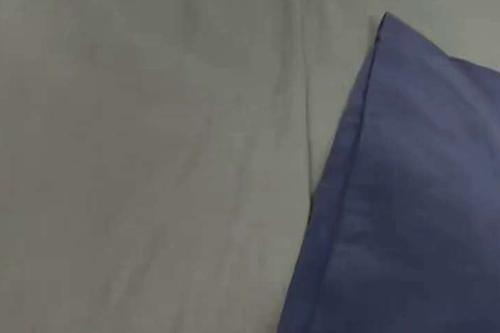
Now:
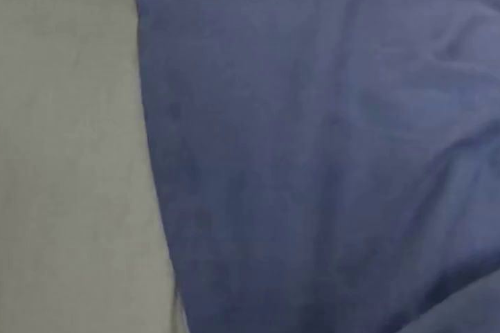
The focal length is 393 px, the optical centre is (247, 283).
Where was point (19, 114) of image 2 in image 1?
[33, 169]
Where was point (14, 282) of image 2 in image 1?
out of view
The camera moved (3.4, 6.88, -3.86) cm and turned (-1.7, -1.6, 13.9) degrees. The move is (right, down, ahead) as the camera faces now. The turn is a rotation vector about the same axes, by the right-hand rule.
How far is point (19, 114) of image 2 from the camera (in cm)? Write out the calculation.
In image 1: (33, 169)
Lens distortion: too large to triangulate
Depth by eye ~ 19.6 cm
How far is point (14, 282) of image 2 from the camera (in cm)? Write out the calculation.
In image 1: out of view, so can't triangulate
Depth by eye ~ 16.0 cm
